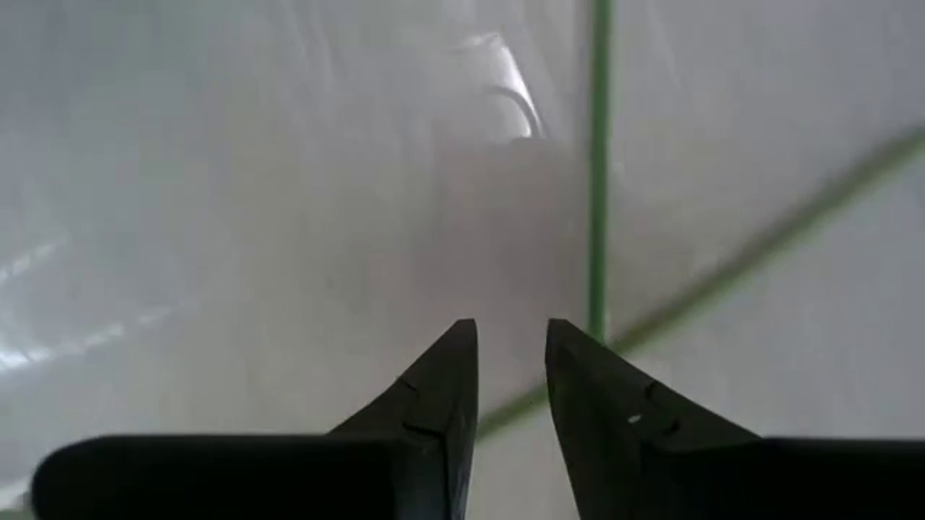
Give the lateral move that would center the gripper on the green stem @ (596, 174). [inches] right: 0.9 inches
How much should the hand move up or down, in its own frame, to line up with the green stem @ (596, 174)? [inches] up: 1.4 inches
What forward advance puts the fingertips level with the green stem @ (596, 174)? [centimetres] 3.1 centimetres
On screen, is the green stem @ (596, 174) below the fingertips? no
